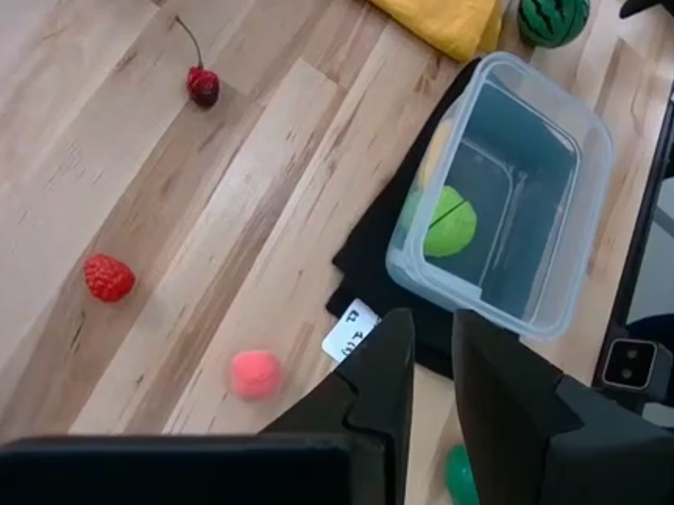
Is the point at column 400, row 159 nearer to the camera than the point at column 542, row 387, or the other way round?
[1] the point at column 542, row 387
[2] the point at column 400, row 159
1

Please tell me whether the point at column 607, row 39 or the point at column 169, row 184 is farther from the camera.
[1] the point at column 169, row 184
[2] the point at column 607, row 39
2

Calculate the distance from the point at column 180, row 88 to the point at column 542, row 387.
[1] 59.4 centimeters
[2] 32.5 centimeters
2

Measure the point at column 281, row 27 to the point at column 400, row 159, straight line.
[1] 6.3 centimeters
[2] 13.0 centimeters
2

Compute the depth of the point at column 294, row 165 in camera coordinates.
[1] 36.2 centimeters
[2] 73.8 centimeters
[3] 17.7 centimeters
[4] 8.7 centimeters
1

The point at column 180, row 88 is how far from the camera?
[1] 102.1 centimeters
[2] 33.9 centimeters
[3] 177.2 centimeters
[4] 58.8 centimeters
2

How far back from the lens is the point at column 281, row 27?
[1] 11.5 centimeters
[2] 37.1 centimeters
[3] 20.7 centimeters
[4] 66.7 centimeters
2

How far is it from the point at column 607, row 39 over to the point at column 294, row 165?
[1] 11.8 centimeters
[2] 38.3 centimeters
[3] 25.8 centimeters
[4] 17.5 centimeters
2

